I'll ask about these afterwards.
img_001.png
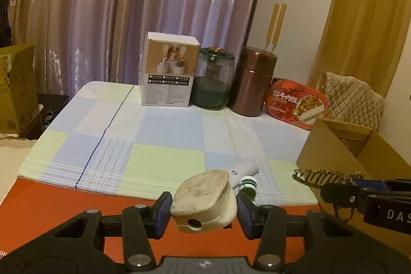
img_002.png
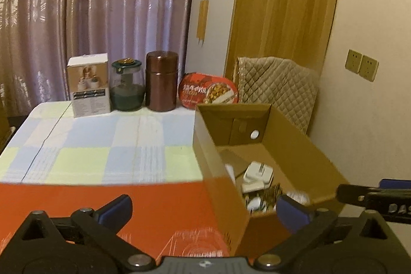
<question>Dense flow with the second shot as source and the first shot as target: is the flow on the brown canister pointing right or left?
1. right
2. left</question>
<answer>1</answer>
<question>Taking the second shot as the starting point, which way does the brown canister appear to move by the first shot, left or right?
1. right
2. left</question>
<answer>1</answer>
